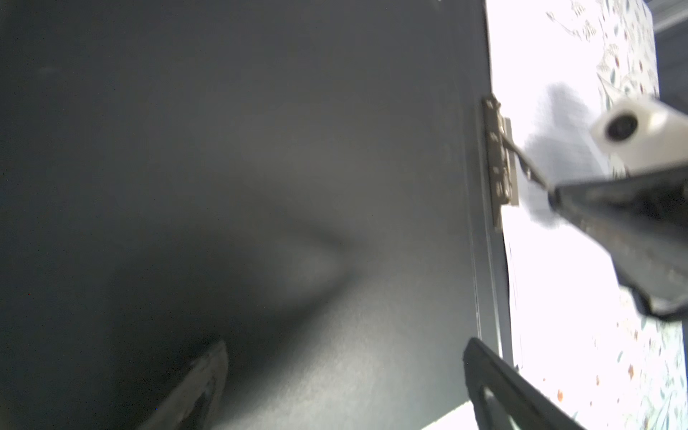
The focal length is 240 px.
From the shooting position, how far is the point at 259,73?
0.105 metres

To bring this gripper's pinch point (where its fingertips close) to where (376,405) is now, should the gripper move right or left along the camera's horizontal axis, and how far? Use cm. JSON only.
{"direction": "right", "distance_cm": 1.8}

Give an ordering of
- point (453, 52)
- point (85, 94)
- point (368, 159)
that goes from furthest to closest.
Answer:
point (453, 52), point (368, 159), point (85, 94)

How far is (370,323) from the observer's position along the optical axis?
0.411 ft

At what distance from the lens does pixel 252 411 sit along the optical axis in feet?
0.319

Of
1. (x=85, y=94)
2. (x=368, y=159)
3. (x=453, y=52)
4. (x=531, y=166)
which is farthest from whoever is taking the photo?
(x=531, y=166)

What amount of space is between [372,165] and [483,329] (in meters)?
0.134

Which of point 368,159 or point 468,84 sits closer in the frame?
point 368,159

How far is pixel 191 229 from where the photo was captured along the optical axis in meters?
0.090

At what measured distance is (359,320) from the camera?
122mm

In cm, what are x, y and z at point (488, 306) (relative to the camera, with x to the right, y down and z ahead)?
(10.3, 6.1, 17.3)

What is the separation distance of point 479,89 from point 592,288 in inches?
9.55

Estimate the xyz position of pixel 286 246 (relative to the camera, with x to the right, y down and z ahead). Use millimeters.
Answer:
(-26, 13, 107)

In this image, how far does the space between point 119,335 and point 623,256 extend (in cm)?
23.7

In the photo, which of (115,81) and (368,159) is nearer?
(115,81)

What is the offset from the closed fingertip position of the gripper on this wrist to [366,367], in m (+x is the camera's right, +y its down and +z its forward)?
(0.012, 0.021, 0.029)

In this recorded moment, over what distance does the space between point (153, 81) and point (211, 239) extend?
56mm

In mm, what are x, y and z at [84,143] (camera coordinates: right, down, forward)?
(-83, -21, 76)

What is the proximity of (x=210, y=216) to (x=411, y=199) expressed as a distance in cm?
10.4

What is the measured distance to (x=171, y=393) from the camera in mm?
67

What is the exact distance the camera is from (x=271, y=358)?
10.2cm

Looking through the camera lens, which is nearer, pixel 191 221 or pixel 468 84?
pixel 191 221

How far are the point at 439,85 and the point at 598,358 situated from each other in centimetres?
31.9

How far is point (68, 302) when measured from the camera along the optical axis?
0.075 m

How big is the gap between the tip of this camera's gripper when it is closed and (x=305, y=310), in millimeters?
26

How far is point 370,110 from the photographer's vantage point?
132 mm

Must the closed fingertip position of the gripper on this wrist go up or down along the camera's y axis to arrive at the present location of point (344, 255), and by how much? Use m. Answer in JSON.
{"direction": "up", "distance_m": 0.032}
